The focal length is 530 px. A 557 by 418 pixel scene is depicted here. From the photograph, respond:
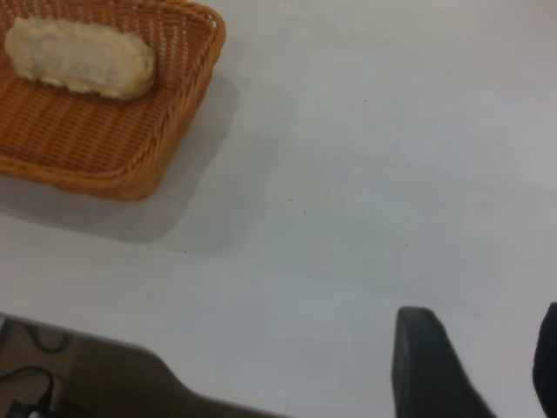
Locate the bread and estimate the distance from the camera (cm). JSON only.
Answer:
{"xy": [79, 57], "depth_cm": 49.2}

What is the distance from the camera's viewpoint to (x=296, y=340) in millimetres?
416

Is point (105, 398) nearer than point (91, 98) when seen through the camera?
No

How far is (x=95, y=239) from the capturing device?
1.509 feet

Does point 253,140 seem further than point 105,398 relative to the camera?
No

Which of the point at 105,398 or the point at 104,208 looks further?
the point at 105,398

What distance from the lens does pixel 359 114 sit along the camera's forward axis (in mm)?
519

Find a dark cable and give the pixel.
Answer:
(47,380)

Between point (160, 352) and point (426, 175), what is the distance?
27.7 centimetres

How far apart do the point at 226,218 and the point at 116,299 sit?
4.49 inches

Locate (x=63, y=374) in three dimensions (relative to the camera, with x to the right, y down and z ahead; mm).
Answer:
(-411, 314, 1043)

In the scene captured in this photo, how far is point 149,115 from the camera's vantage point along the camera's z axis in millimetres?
510

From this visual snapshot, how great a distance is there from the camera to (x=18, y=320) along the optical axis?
43.2cm

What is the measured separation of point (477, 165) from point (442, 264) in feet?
0.353

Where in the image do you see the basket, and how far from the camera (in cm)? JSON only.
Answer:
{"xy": [104, 148], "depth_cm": 49.3}

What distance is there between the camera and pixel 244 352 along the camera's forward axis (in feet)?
1.353

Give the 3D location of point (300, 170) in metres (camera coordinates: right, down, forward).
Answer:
(0.025, -0.040, 0.490)

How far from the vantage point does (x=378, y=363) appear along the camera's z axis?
0.407m

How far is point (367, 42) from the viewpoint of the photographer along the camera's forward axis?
56.4 centimetres

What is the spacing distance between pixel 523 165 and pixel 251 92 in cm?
26.6
